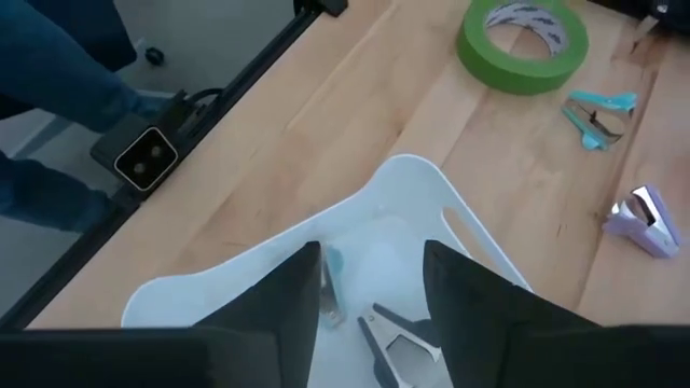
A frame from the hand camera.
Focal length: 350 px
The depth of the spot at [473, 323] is 3 in.
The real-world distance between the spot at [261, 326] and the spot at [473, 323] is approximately 2 in.
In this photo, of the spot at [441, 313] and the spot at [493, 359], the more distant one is the spot at [441, 313].
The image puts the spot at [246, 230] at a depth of 11 in.
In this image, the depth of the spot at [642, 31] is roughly 14 in.
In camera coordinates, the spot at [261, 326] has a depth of 2 in.
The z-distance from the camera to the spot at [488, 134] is 12 in.
